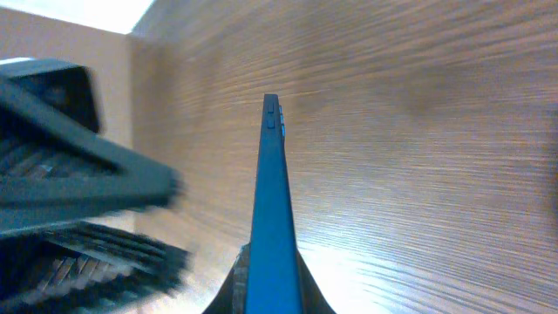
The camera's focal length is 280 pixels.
1. Estimate the distance from the camera to point (144, 58). In centimeters, please. Leave out the unit.
63.4
2. Estimate the distance from the camera to point (164, 266). In centimeters, please. Leave out the unit.
9.6
3. Estimate the distance from the camera to point (443, 228). In centimeters, please. Leave out the unit.
17.2
4. Estimate the distance from the camera to point (404, 60). In centimeters, please. Leave out the unit.
18.9
5. Estimate the distance from the camera to point (296, 79). In centimeters, please. Leave out the unit.
26.6
6. Estimate the distance from the camera to point (445, 117). In centimeters, please. Leave out the unit.
17.0
7. What's the spatial distance between point (144, 58) and point (296, 79)? In centimeters, please. Leave out the unit.
50.7
8. Check: point (343, 66) nearer than 32 cm to camera? (yes/no)
Yes.
